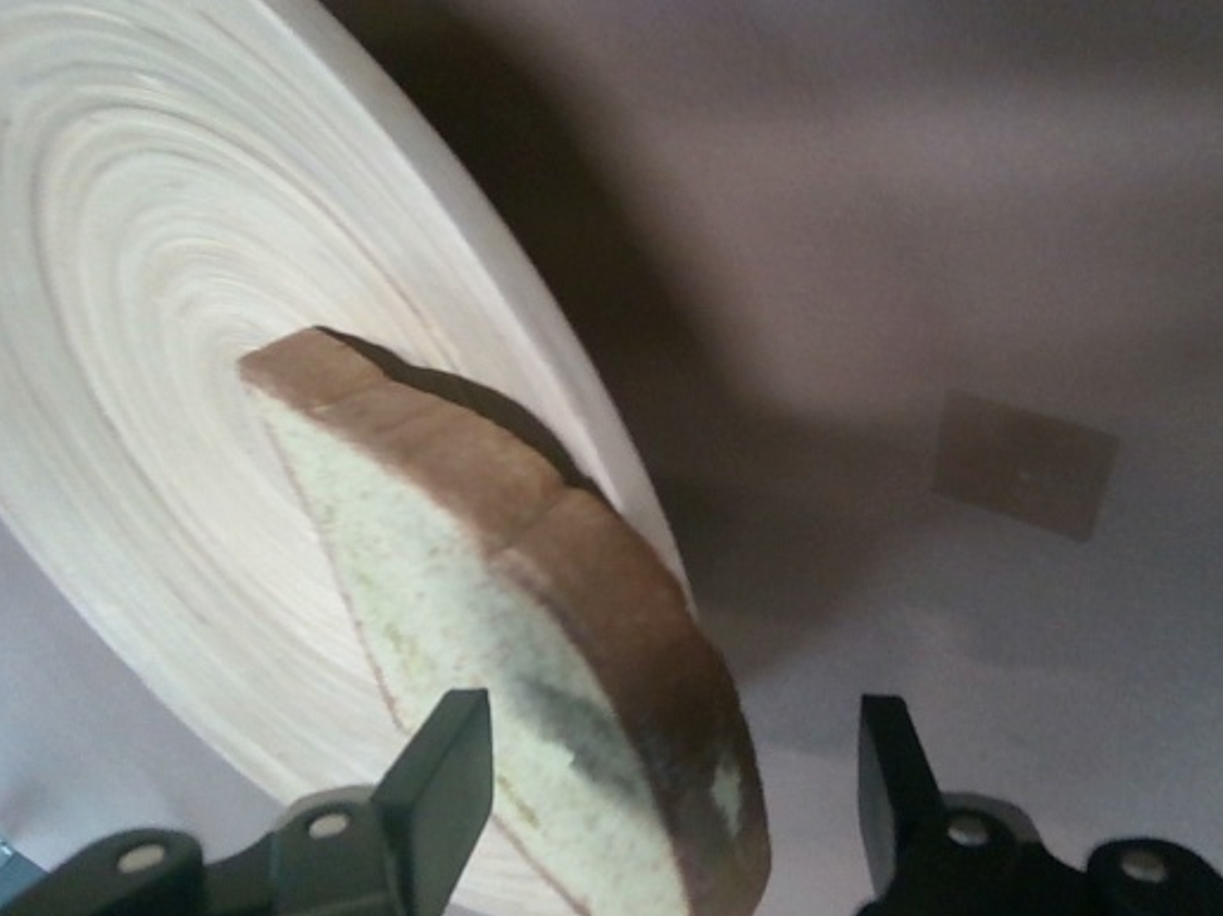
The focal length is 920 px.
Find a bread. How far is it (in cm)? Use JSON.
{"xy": [493, 576], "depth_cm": 15.0}
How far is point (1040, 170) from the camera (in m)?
0.133
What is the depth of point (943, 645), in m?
0.188
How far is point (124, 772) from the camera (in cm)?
59.5
